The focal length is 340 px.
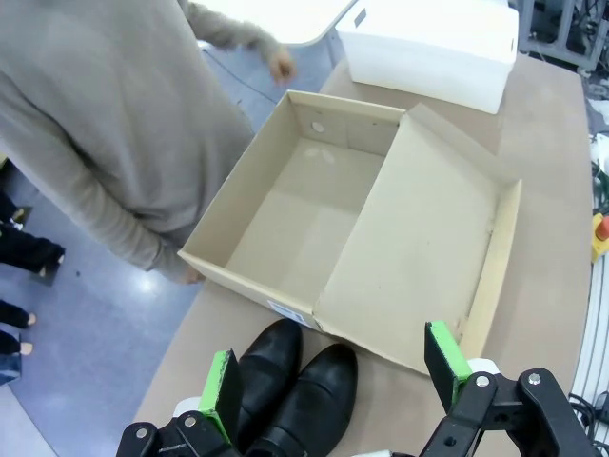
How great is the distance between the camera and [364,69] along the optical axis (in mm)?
660

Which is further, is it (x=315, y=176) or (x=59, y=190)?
(x=315, y=176)

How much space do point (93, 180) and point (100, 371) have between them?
57.41 inches

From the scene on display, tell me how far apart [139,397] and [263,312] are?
4.155 feet

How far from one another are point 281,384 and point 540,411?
392mm

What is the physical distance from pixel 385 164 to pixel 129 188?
15.76 inches

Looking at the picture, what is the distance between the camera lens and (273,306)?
1.444 ft

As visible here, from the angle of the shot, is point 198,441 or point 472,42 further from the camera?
point 472,42

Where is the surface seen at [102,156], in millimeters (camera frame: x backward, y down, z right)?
(-439, -137, -314)

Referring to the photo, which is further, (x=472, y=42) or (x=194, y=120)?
(x=472, y=42)

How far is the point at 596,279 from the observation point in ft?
1.394

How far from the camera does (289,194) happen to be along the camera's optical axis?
1.976 ft

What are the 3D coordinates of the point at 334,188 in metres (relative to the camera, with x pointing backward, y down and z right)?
(-0.591, -0.104, 0.040)

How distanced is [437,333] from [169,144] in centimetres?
51.8

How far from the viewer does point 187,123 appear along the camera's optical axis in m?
0.517

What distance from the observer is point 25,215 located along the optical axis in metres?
2.247

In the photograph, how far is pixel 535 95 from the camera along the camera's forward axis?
2.007 ft

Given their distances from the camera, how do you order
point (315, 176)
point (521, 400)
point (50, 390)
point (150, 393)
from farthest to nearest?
point (50, 390) > point (315, 176) > point (150, 393) > point (521, 400)

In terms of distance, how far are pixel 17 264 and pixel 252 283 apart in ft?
6.858

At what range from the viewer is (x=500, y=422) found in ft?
0.267

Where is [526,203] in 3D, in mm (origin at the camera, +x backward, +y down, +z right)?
(-507, -76, 368)

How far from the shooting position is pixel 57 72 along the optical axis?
310mm

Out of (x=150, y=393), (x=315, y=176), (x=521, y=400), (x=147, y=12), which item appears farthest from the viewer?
(x=315, y=176)
